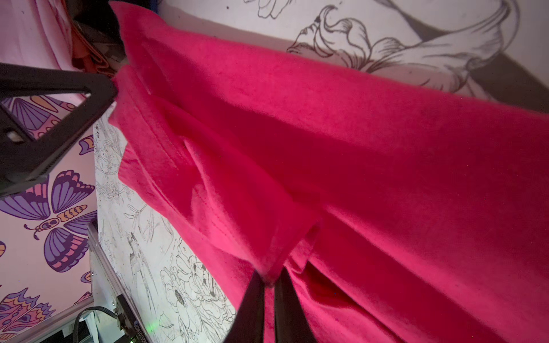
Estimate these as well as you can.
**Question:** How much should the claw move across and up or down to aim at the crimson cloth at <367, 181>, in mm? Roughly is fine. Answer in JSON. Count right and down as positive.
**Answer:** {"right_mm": 47, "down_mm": -40}

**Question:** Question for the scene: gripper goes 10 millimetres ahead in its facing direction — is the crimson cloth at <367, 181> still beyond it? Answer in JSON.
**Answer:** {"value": true}

